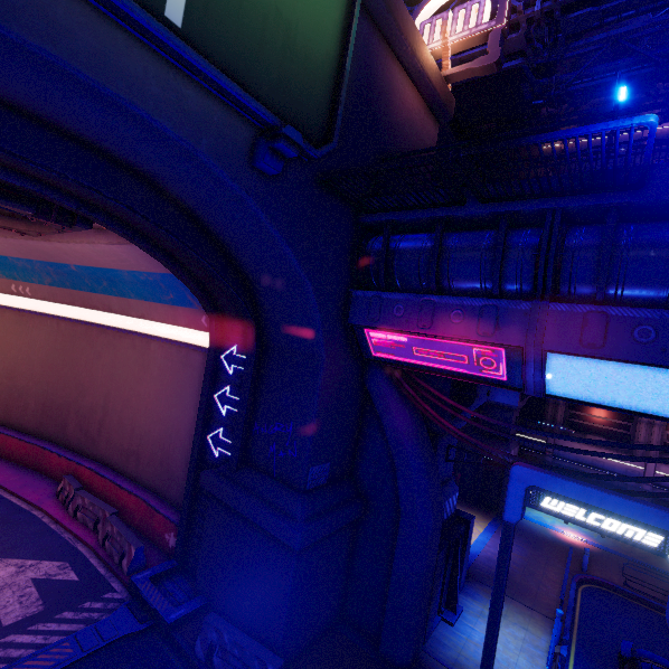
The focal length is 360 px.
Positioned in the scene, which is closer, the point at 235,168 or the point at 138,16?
the point at 138,16

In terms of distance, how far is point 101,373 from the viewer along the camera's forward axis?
57.6 feet

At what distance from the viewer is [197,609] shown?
35.6 feet

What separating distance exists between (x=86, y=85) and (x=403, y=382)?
358 inches

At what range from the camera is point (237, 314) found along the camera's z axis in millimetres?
11957

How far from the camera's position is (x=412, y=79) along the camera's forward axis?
1168cm

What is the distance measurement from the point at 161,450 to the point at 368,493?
30.0 ft

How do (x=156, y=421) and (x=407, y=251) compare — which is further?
(x=156, y=421)

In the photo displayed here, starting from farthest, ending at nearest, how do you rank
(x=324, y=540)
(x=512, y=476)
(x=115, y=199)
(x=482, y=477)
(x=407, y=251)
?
(x=482, y=477)
(x=324, y=540)
(x=407, y=251)
(x=115, y=199)
(x=512, y=476)

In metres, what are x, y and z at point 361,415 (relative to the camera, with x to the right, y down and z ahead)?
(0.93, 2.70, 11.91)

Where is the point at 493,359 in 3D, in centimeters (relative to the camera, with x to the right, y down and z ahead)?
(375, 59, 831)

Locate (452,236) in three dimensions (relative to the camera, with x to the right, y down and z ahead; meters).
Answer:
(3.02, -2.49, 9.06)

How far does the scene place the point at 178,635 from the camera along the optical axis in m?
10.1

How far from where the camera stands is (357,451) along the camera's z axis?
468 inches

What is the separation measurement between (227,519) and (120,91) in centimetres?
1091

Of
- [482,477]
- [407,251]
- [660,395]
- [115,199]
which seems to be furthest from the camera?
[482,477]

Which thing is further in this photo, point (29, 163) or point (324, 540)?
point (324, 540)

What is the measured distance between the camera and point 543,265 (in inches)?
291

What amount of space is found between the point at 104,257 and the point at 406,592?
15.6 meters

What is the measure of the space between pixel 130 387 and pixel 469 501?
66.6ft

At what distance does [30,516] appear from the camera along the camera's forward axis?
14.7 meters

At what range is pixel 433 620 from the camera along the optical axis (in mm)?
11471

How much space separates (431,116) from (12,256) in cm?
2022
